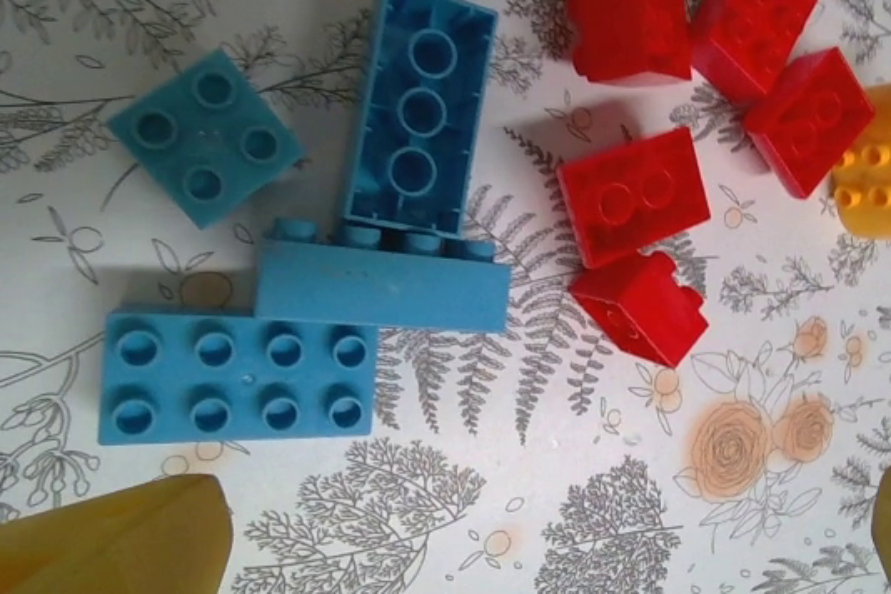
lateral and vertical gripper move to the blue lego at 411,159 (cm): 3.7 to the left, 2.0 up
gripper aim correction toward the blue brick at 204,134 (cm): 8.2 to the left, 3.2 up
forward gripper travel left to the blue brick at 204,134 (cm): 8.2
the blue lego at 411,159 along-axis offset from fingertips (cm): 10.1
